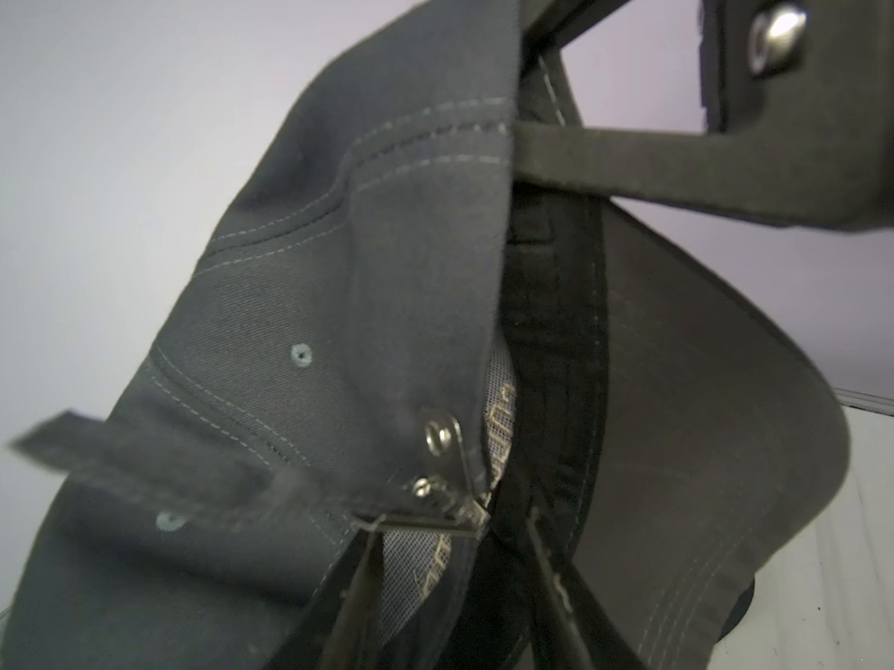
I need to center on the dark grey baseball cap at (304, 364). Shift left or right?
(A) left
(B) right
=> (A)
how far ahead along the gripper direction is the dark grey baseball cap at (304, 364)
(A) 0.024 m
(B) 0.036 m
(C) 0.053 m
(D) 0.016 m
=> (B)
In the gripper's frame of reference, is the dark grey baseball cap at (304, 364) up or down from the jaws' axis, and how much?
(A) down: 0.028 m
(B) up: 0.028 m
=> (B)
